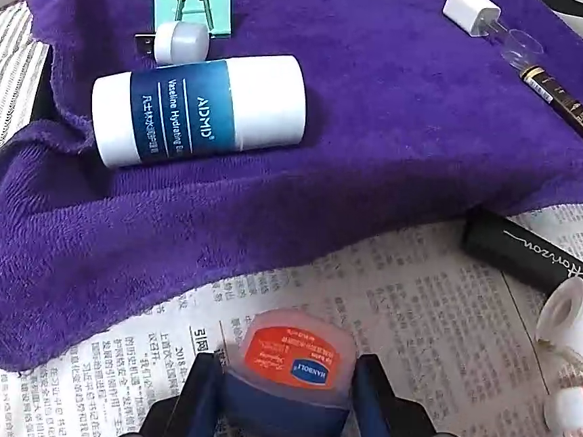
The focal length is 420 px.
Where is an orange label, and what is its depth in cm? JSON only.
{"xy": [290, 356], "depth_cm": 11.0}
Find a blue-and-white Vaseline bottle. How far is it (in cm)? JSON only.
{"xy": [242, 103], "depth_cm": 13.5}
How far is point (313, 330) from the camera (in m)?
0.116
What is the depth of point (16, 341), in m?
0.113
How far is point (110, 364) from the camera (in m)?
0.123
